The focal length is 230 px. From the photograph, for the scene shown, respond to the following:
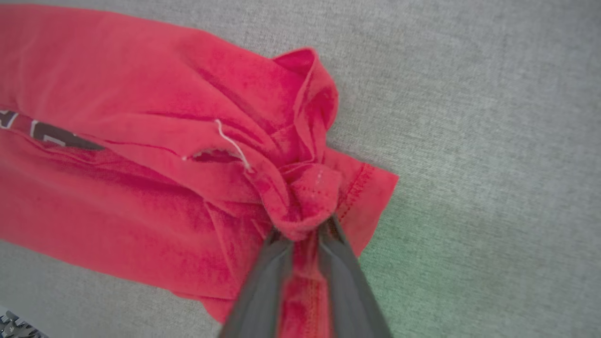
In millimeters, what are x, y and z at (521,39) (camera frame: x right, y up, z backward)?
(111, 65, -112)

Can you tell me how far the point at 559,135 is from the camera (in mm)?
107

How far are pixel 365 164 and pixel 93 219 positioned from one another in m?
0.15

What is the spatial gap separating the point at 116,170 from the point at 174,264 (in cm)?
5.9

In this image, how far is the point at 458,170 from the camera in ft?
0.36

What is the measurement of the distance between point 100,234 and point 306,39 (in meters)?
0.15

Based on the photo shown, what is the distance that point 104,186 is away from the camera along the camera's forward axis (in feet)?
0.39

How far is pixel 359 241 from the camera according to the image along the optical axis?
0.10m

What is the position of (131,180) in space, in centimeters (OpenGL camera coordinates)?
(-8.8, -0.6, -11.9)

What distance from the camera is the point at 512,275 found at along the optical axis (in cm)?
10.6

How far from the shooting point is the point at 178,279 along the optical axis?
0.11m

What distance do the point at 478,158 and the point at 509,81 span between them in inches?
1.65

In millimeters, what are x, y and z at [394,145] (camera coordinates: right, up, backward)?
(46, 11, -114)

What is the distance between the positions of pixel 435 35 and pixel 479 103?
1.59 inches

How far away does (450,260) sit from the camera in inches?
4.29

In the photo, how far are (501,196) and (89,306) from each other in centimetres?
24.9

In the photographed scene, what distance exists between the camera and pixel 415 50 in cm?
11.6

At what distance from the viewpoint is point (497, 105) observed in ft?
0.36
